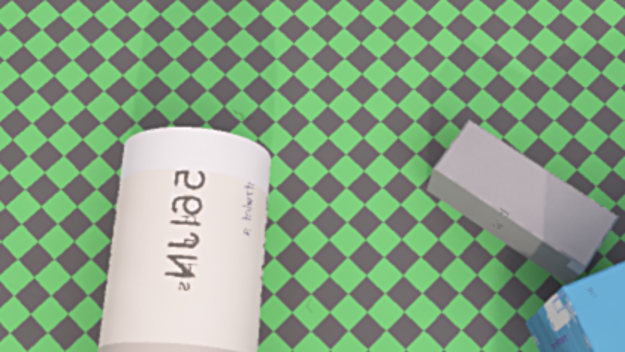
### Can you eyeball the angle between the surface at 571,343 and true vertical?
0 degrees

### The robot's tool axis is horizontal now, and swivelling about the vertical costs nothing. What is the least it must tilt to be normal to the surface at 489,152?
90 degrees

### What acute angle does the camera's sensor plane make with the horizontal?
19 degrees

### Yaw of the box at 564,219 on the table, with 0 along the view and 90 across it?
52 degrees

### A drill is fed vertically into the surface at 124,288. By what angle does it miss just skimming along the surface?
51 degrees

